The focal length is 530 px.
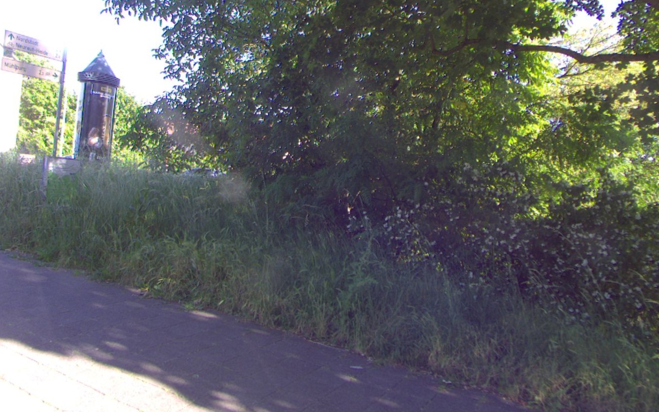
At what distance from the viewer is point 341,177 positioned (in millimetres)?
7966

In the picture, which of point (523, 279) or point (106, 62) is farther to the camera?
point (106, 62)

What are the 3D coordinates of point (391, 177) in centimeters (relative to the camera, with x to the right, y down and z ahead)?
(92, -42, 803)

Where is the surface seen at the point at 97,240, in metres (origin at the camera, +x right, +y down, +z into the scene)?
(-3.01, 0.42, 6.62)

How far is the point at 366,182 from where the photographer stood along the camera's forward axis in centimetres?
780

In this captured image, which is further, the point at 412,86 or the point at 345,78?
the point at 412,86

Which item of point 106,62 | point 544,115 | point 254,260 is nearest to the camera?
point 254,260

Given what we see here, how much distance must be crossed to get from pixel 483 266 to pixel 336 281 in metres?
2.76

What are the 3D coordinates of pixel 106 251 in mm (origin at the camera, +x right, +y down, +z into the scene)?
(-2905, 572, 6668)

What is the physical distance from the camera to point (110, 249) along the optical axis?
6.66 m

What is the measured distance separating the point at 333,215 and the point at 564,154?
6.27 m

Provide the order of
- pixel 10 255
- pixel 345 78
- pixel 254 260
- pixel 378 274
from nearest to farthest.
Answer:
pixel 378 274, pixel 254 260, pixel 10 255, pixel 345 78

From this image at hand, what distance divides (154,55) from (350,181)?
5.96 m

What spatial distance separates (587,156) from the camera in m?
10.2

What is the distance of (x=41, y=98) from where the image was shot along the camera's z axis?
5805 cm

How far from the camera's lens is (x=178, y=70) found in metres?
10.3

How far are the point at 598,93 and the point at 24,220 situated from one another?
8.34 metres

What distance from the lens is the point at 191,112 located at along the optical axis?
1076 centimetres

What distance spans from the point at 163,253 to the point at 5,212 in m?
3.01

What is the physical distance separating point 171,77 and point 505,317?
7.94m

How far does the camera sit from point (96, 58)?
69.4 ft

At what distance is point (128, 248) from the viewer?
6789 millimetres
